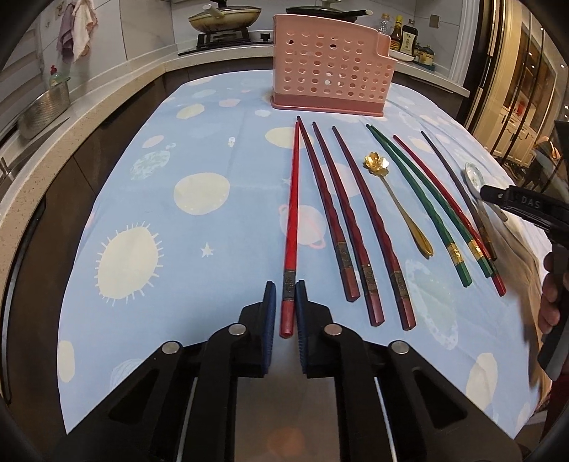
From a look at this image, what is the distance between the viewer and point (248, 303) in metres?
0.123

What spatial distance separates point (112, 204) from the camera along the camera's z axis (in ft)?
0.543

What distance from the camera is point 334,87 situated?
25.8cm

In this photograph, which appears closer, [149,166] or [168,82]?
[149,166]

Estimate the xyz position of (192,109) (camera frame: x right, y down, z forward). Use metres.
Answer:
(-0.147, -0.193, 0.287)

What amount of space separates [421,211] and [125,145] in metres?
0.574

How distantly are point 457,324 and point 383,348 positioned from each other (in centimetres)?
9.9

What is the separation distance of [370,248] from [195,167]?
17.2 cm

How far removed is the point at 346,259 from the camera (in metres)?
0.141

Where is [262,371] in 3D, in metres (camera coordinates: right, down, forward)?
(-0.008, 0.050, 0.066)

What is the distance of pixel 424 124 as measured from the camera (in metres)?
0.306

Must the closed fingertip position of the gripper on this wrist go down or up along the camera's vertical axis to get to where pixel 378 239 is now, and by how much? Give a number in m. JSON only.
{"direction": "up", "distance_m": 0.028}

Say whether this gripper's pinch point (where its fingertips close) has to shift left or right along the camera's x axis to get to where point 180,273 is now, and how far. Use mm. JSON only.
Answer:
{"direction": "left", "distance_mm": 68}

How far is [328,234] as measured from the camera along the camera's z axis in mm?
154

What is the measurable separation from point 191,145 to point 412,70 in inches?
34.96

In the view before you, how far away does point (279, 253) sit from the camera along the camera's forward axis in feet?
0.470

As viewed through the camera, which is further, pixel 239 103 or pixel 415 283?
pixel 239 103

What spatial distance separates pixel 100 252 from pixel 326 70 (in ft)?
1.094

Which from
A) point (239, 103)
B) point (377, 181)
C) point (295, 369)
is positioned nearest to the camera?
point (295, 369)

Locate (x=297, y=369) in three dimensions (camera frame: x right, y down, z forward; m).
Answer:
(0.007, 0.074, 0.100)

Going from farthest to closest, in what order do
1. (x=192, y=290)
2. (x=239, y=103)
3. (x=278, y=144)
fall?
(x=239, y=103) > (x=278, y=144) > (x=192, y=290)

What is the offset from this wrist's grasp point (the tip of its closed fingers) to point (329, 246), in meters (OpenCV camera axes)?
(0.031, -0.024, 0.017)

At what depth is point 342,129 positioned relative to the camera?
0.252 m

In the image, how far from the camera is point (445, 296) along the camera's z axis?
124 mm

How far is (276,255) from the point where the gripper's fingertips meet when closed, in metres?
0.023

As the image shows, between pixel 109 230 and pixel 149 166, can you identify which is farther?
pixel 149 166

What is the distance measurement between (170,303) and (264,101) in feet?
1.023
